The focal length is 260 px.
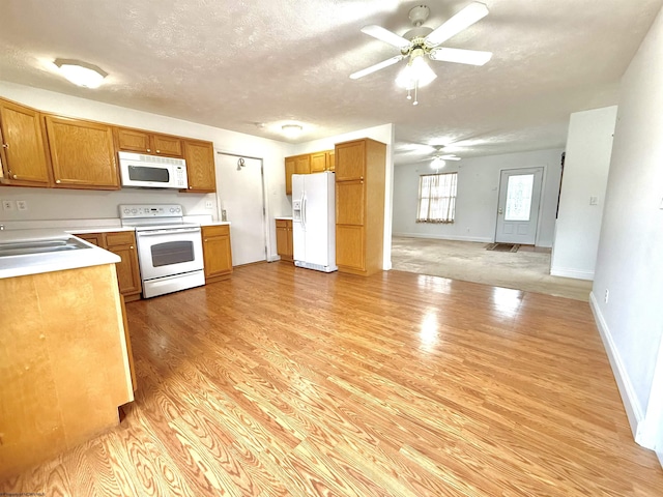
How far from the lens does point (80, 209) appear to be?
3268mm

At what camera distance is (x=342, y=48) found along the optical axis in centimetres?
224

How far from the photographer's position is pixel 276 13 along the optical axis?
6.03 feet

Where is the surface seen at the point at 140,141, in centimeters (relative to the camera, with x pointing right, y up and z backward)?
(-247, 139, -342)

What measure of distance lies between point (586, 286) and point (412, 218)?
19.0 feet

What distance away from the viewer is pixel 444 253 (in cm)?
629

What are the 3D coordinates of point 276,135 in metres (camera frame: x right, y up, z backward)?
(-1.05, 2.14, -4.99)

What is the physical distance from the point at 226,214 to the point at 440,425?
443 cm

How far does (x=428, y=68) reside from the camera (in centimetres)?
205

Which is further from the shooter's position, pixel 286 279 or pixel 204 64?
pixel 286 279

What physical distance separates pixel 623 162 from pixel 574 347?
1.70 meters

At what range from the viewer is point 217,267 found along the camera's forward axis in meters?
4.09

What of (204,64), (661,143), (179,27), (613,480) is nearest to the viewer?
(613,480)

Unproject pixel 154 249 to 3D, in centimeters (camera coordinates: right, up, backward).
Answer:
(-226, -1, -337)

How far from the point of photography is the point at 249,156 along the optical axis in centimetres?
498

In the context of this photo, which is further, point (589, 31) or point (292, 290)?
point (292, 290)

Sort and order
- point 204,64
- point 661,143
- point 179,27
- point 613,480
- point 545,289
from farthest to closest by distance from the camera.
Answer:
point 545,289 → point 204,64 → point 179,27 → point 661,143 → point 613,480

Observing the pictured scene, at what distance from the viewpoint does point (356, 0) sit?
1.71 metres

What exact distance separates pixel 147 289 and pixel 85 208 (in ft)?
4.15

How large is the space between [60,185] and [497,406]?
4.53 m

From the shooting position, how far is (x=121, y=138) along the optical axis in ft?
10.7

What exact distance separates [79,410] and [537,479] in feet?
7.09
